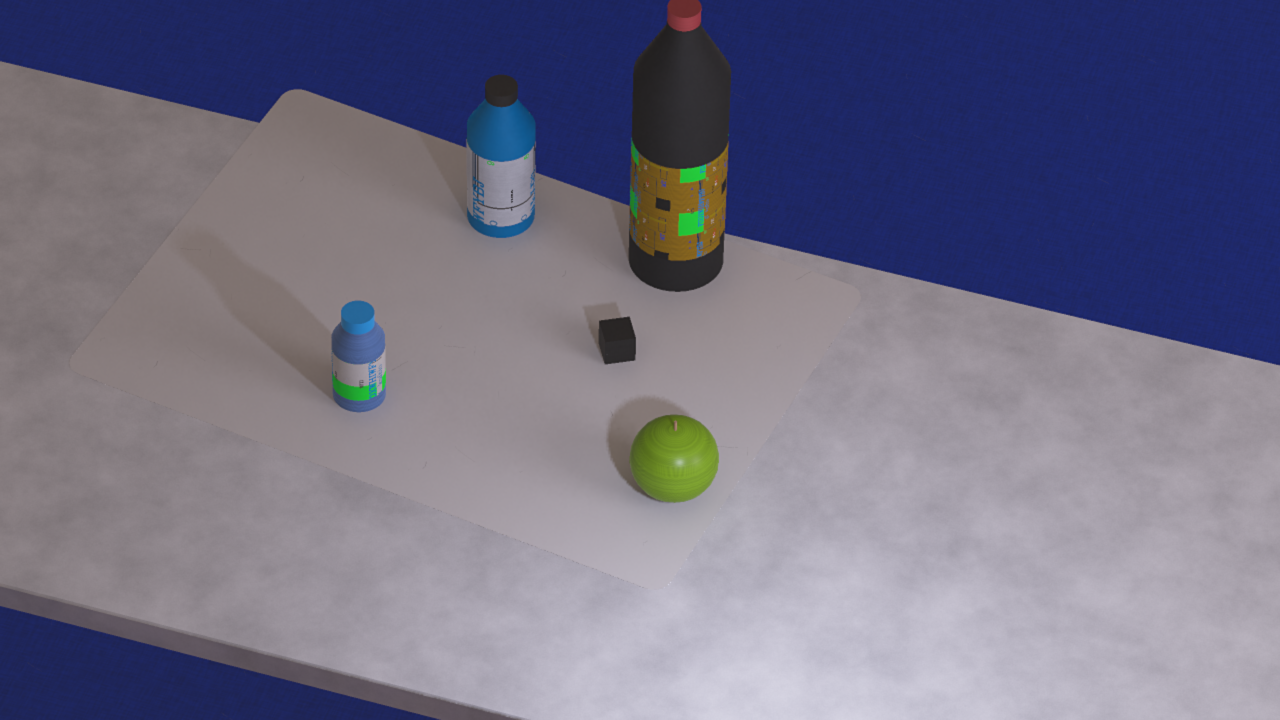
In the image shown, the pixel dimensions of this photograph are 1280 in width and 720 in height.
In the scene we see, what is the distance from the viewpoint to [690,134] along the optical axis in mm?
5197

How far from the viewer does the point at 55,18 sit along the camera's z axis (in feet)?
22.66

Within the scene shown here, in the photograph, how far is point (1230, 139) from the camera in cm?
679.9

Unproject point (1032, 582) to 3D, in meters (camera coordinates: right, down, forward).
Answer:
(0.344, 0.195, 5.089)

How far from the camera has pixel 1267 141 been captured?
22.303ft

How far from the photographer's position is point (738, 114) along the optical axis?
681.3cm

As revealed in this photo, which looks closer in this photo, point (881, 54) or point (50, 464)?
point (50, 464)

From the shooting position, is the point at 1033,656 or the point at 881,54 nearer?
the point at 1033,656

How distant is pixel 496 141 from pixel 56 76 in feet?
1.59

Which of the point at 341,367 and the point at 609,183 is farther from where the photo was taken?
the point at 609,183

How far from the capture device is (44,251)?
5357 mm

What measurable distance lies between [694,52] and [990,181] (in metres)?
1.62

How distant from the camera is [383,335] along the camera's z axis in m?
5.18

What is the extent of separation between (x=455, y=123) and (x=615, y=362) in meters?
1.56

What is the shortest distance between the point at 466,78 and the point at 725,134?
64.74 inches

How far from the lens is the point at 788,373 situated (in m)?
5.26

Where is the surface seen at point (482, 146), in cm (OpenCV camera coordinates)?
(-14.4, -19.5, 530.6)
